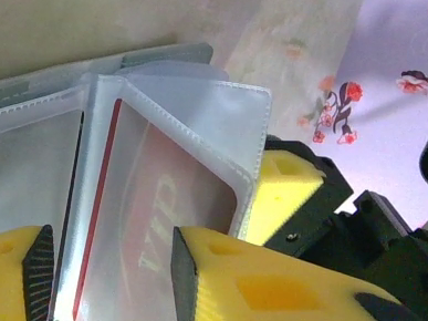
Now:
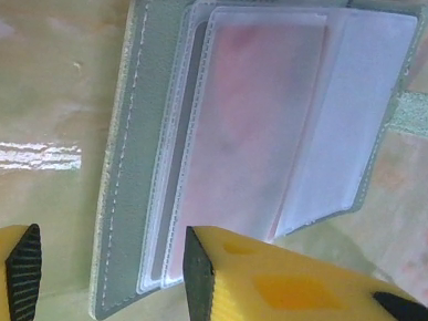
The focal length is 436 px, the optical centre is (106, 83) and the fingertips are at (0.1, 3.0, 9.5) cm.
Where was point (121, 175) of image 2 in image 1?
out of view
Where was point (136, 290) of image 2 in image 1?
out of view
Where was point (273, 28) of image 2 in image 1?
[10, 132]
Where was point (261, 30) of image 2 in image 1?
out of view
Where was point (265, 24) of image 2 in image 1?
out of view
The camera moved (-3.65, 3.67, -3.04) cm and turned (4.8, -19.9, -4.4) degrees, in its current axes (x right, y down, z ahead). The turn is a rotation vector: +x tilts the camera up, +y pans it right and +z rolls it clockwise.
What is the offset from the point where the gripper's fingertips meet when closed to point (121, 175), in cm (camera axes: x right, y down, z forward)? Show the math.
Match in image 1: out of view, so can't triangulate
Estimated depth ≈ 12.6 cm
Right of the camera = (x - centre x) · depth / focal length = (121 - 106) · 12.6 / 436 = 0.4 cm
Down from the camera = (y - centre y) · depth / focal length = (175 - 83) · 12.6 / 436 = 2.7 cm
Offset = (right, down, depth) - fingertips = (0.4, 2.7, 12.6) - (0.1, 3.0, 9.5) = (0.3, -0.3, 3.1) cm
Between the fingers? no
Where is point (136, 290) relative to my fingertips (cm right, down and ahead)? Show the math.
Match in image 1: out of view, so can't triangulate
Estimated depth ≈ 14.3 cm
Right of the camera = (x - centre x) · depth / focal length = (136 - 106) · 14.3 / 436 = 1.0 cm
Down from the camera = (y - centre y) · depth / focal length = (290 - 83) · 14.3 / 436 = 6.8 cm
Offset = (right, down, depth) - fingertips = (1.0, 6.8, 14.3) - (0.1, 3.0, 9.5) = (0.9, 3.8, 4.8) cm
Between the fingers? no
